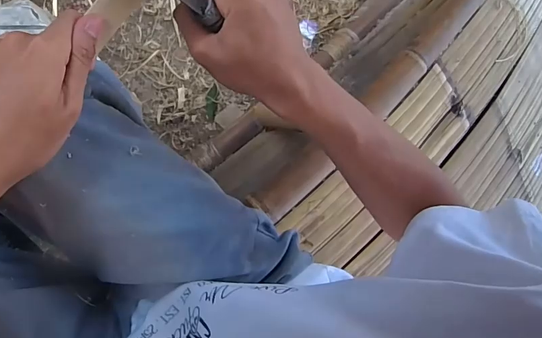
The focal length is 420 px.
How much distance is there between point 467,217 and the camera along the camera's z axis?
0.312 m

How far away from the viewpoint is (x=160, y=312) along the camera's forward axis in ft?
1.114

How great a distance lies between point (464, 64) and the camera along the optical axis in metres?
0.687

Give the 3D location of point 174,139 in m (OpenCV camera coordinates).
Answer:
(-0.271, -0.082, 1.145)

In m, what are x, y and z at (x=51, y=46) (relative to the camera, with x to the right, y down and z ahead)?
(-0.117, -0.064, 0.192)

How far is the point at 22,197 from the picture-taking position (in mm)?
241

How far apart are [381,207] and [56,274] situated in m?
0.297

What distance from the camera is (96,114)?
0.276 meters

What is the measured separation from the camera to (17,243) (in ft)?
1.145

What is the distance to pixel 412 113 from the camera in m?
0.658

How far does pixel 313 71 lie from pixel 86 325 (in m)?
0.303

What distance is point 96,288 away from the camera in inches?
14.38

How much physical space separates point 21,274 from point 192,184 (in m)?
0.171

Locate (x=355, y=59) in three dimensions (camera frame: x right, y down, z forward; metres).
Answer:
(0.229, -0.273, 1.040)

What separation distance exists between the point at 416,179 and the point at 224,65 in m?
0.188

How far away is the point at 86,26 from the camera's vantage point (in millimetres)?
214
